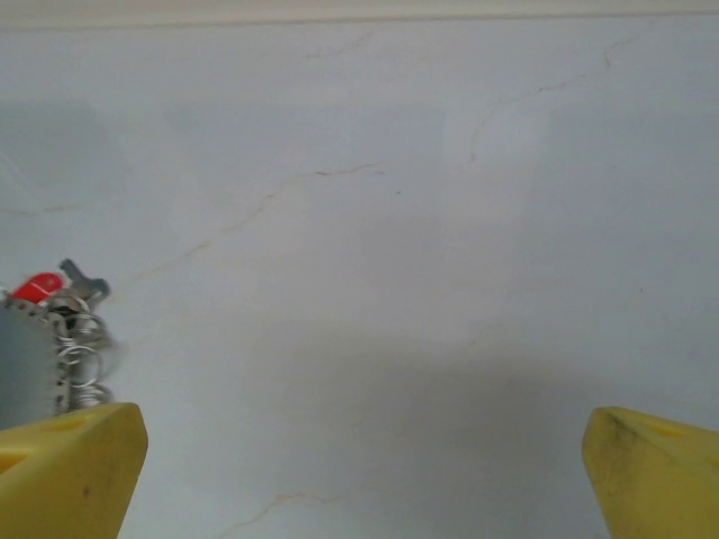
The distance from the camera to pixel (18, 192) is 34.4 cm.
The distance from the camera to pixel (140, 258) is 28.7 cm.
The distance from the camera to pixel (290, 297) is 25.6 cm.
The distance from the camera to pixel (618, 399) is 20.0 cm.
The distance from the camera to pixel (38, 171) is 35.8 cm.
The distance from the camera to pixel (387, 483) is 19.1 cm.
